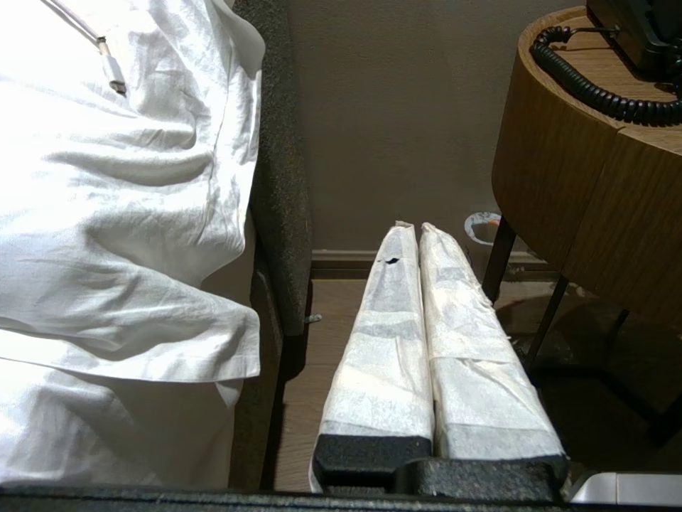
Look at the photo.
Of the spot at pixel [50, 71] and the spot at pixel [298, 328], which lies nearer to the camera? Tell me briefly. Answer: Closer: the spot at pixel [50, 71]
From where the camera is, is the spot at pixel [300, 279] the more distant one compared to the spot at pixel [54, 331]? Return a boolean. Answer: true
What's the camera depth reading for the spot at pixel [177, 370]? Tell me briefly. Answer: About 28.7 cm.
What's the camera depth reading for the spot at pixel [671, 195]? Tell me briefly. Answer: 32.0 cm from the camera.
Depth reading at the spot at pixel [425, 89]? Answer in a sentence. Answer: The spot at pixel [425, 89] sits about 73.8 cm away.
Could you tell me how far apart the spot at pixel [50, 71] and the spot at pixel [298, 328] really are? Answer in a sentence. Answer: They're about 55.4 cm apart.
